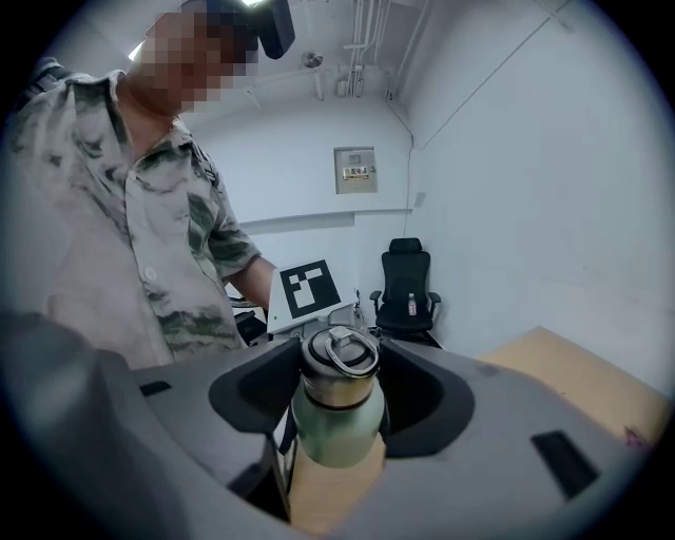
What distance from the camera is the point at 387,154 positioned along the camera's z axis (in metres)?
1.70

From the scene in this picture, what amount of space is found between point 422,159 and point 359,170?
763 mm

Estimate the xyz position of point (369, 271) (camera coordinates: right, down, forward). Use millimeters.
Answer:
(391, 79, 1991)

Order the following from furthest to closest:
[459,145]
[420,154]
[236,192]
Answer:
1. [236,192]
2. [420,154]
3. [459,145]

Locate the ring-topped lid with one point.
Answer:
(338, 364)

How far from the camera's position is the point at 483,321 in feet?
2.96

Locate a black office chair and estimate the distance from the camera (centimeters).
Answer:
(408, 289), 173.5 centimeters

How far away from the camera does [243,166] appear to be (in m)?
1.73

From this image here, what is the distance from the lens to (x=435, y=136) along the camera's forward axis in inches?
46.79

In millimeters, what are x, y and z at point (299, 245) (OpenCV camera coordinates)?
(-514, -261, 2014)

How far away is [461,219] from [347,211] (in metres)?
1.20

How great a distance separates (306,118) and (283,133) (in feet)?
1.19

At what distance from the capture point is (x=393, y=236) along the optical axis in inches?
75.02

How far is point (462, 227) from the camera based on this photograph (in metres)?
1.11

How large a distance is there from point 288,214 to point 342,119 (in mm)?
1429

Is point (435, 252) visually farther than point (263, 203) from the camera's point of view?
No

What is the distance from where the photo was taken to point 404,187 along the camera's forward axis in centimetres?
176.5

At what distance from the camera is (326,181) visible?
178.0cm

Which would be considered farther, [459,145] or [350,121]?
[350,121]
